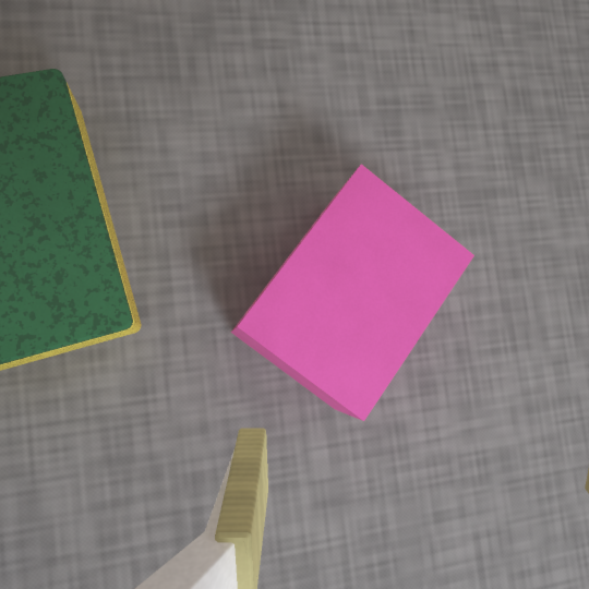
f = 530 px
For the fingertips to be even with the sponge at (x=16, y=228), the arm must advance 9 centimeters.
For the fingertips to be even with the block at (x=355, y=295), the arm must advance 10 centimeters.
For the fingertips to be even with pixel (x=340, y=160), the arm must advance 16 centimeters.
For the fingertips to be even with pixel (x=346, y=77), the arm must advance 18 centimeters.
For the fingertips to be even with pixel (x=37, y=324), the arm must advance 8 centimeters.
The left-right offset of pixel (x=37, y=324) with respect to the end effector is 11 centimeters left.
